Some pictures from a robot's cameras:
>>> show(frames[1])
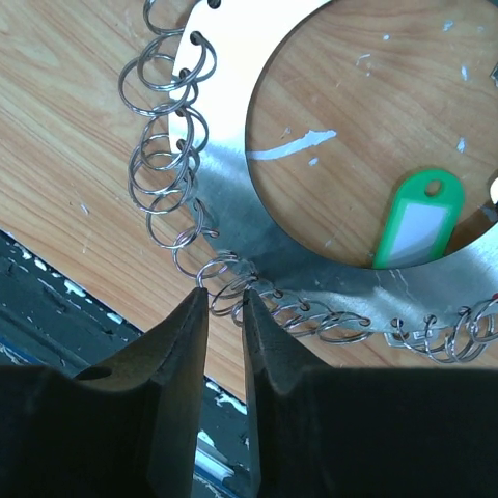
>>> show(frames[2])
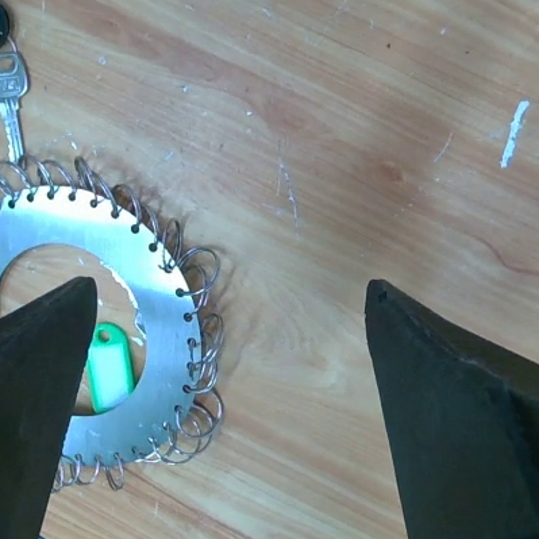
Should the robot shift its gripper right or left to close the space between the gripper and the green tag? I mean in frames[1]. right
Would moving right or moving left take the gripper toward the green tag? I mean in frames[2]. left
